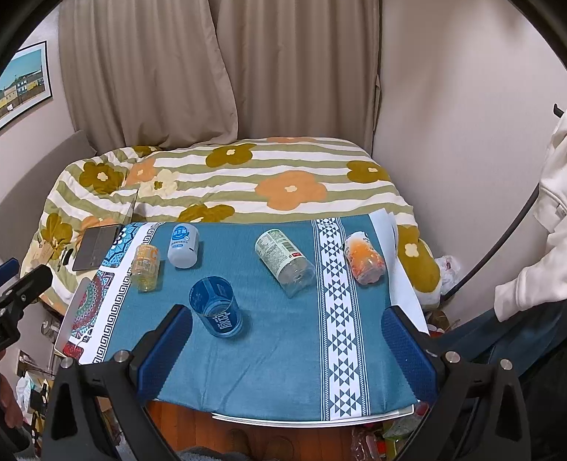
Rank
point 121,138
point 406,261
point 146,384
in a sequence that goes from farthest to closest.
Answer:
point 121,138 → point 406,261 → point 146,384

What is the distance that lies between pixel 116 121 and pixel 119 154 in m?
0.27

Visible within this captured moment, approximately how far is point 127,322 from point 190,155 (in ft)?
3.54

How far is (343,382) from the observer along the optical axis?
0.878ft

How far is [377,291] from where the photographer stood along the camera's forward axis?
0.38 metres

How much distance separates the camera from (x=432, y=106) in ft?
2.38

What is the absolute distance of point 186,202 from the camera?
927 mm

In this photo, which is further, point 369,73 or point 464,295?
point 369,73

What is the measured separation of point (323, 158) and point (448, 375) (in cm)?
116.9

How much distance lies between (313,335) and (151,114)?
165.0 cm

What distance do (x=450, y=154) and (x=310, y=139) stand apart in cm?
84.4

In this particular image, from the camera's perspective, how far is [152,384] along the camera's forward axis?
0.197ft

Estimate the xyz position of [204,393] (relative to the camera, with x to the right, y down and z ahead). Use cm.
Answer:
(-11.7, 23.7, 25.6)

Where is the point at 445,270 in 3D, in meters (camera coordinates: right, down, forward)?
(0.614, 0.142, 0.693)

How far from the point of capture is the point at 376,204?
80.1 centimetres

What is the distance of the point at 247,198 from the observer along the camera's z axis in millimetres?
903

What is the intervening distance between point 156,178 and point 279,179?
27.03 inches

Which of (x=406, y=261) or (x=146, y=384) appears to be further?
(x=406, y=261)

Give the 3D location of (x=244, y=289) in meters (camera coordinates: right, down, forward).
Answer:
(-0.070, 0.106, 0.394)

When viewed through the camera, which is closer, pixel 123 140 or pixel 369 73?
pixel 369 73

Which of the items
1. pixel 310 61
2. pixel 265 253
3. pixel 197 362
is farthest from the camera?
pixel 310 61

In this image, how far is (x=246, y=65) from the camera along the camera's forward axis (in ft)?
3.69

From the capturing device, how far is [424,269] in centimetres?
55.5
